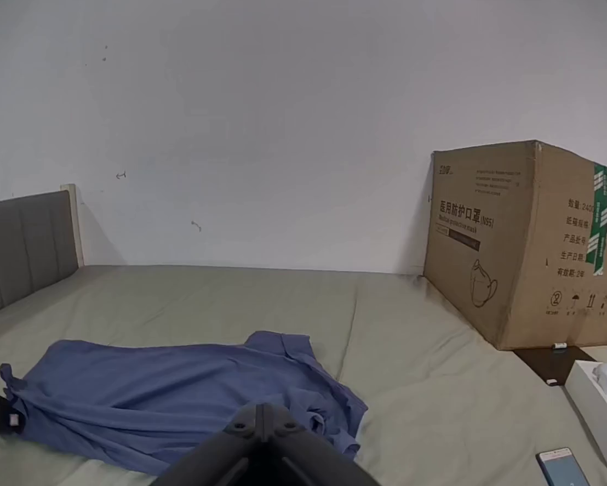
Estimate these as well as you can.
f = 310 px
> Any idea how far the surface at (265,36) is from the surface at (353,378)? Give it in inches. Just the number.
46.8
> What is the distance between the camera and the surface at (114,218)? Give it in inches. Just the number.
46.2
> In this picture, how far from the camera is the surface at (416,227)? Give it in inches. Just the number.
47.7
